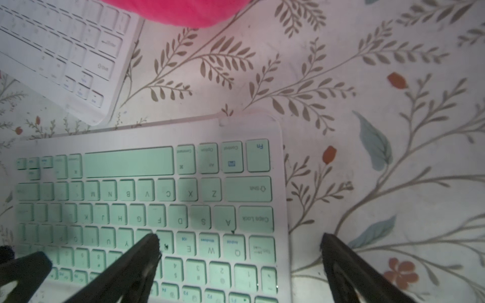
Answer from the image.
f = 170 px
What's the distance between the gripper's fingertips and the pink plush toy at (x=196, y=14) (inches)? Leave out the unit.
4.7
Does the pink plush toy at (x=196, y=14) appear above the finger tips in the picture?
yes
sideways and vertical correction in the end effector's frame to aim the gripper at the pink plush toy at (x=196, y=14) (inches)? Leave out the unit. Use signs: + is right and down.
-1.0, -4.2
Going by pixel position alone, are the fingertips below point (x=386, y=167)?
yes
